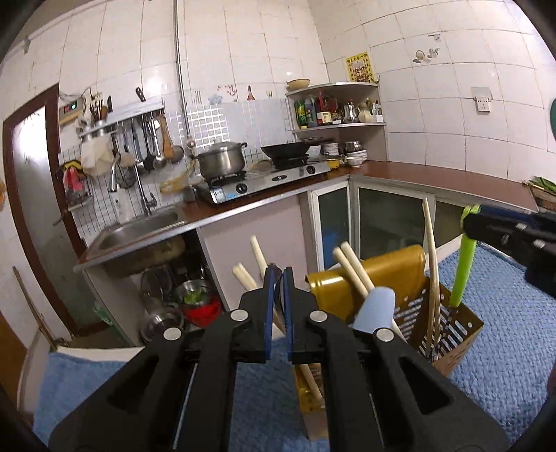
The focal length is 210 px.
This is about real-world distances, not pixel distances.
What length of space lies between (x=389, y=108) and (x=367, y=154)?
1.518 feet

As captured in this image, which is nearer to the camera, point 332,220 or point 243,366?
point 243,366

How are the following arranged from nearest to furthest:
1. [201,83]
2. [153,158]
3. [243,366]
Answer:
[243,366], [153,158], [201,83]

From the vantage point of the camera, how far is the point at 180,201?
4.194 ft

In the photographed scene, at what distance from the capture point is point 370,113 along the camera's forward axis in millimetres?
1371

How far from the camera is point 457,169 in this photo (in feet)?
3.403

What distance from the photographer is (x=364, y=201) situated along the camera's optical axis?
1.211m

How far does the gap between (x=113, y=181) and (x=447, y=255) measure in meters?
1.302

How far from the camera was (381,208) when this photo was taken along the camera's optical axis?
3.687ft

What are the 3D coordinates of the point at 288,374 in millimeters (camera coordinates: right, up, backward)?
(14, -192, -219)

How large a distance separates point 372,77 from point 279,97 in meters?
0.790

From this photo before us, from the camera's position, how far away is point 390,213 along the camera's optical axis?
107.5cm

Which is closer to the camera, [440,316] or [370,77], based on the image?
[440,316]

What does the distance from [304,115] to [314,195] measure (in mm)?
817

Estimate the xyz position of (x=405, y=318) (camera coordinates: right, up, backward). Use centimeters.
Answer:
(12.7, -9.6, -17.0)

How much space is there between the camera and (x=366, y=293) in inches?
5.49

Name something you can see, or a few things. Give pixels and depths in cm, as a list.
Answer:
- light-blue spatula (377,309): 13.2 cm

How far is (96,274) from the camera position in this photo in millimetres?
689
